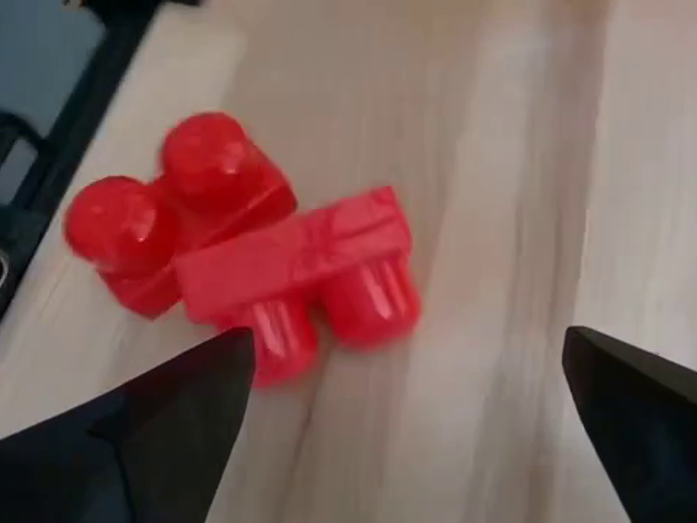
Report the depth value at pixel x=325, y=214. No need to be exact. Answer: about 0.12 meters
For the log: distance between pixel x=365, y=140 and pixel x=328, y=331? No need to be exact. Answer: about 0.07 meters
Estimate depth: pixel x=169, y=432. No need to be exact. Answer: about 0.07 meters
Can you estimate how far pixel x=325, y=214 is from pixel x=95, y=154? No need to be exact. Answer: about 0.11 meters
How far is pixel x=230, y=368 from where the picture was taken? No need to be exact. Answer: about 0.09 meters
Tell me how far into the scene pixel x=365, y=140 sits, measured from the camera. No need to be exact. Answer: about 0.17 meters
